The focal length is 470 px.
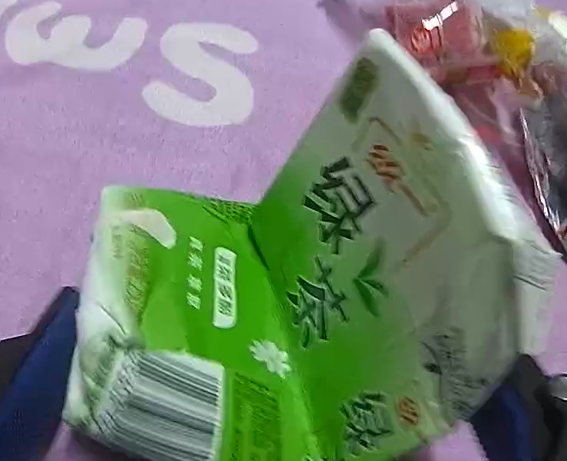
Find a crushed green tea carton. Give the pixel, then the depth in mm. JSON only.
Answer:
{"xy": [298, 310], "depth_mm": 109}

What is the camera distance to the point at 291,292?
4.42 inches

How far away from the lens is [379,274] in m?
0.092

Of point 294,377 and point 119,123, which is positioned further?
point 119,123

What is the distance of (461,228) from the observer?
0.253 feet

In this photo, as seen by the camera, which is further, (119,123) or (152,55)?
(152,55)

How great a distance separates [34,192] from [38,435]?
8.1 centimetres

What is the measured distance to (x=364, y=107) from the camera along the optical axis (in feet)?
0.317

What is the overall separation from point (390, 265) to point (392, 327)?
0.012 metres

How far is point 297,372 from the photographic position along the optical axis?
0.106 metres

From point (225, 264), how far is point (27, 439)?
0.062m

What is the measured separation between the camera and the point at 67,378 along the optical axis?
8.9 centimetres

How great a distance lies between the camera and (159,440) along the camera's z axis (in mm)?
84

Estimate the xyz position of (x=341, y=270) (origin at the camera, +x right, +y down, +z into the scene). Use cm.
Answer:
(1.2, 0.9, 10.0)

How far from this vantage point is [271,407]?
0.097 m

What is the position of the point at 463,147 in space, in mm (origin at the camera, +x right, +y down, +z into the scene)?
(31, -14, 77)

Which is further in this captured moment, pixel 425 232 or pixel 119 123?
pixel 119 123
